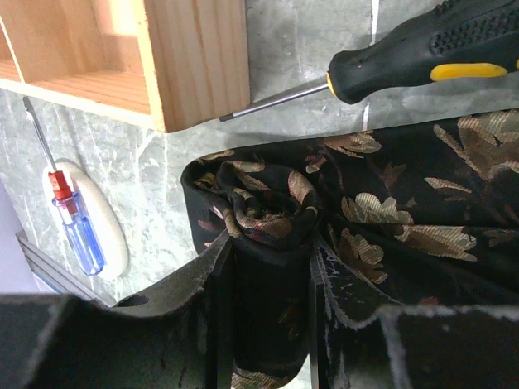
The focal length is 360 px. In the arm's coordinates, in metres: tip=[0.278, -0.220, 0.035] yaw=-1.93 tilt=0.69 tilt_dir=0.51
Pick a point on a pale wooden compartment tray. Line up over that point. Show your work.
Pale wooden compartment tray: pixel (129, 55)
Spot straight below the gripper: (302, 212)
Error right in the picture ≈ -0.118 m
Error up in the picture ≈ 0.061 m
Picture right, in the arm's axes = (cos(yaw), sin(yaw)) = (cos(-1.93), sin(-1.93)) = (-0.352, -0.936)
Picture up, in the arm's axes = (-sin(yaw), cos(yaw)) = (0.936, -0.352)
Move = error right × picture right + error up × picture up = -0.118 × (-0.352, -0.936) + 0.061 × (0.936, -0.352) = (0.099, 0.089) m
Target = tip + move = (0.278, -0.220) + (0.099, 0.089) = (0.377, -0.131) m
Distance to move = √(0.099² + 0.089²) = 0.133 m
Lined up before the move (within 0.02 m)? 0.133 ≥ 0.02, so no
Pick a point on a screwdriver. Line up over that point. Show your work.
Screwdriver: pixel (492, 33)
Spot straight below the gripper: (302, 212)
Error right in the picture ≈ 0.062 m
Error up in the picture ≈ 0.080 m
Picture right, in the arm's axes = (cos(yaw), sin(yaw)) = (cos(-1.93), sin(-1.93)) = (-0.352, -0.936)
Picture up, in the arm's axes = (-sin(yaw), cos(yaw)) = (0.936, -0.352)
Move = error right × picture right + error up × picture up = 0.062 × (-0.352, -0.936) + 0.080 × (0.936, -0.352) = (0.053, -0.086) m
Target = tip + move = (0.278, -0.220) + (0.053, -0.086) = (0.331, -0.306) m
Distance to move = √(0.053² + (-0.086)²) = 0.101 m
Lined up before the move (within 0.02 m)? 0.101 ≥ 0.02, so no
